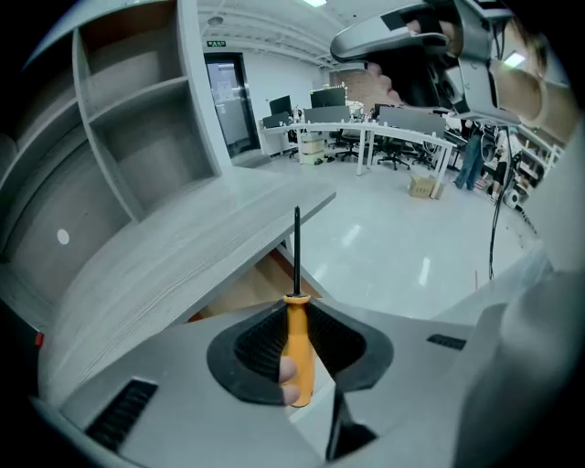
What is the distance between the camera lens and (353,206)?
139.7 cm

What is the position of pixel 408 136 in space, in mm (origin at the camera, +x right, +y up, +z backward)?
(1378, 1151, -1181)

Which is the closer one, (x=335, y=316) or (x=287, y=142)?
(x=335, y=316)

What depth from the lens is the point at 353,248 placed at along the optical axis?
1019 millimetres

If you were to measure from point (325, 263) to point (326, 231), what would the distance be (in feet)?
1.06

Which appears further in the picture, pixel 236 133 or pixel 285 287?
pixel 236 133

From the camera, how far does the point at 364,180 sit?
1834 mm

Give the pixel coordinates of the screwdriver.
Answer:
(297,347)

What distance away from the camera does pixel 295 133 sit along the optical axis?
2.65 meters

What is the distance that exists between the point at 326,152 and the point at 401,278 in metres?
3.38

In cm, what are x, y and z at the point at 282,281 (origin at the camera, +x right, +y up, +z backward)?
(-2.1, -9.5, -24.9)

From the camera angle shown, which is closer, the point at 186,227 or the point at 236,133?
the point at 186,227

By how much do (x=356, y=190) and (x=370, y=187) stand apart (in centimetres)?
22.5

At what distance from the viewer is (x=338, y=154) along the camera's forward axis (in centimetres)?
293.5

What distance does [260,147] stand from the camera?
119.68 inches

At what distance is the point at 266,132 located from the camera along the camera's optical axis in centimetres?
267.1

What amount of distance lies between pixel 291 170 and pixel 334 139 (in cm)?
268.7

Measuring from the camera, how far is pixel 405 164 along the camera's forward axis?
2.13 meters
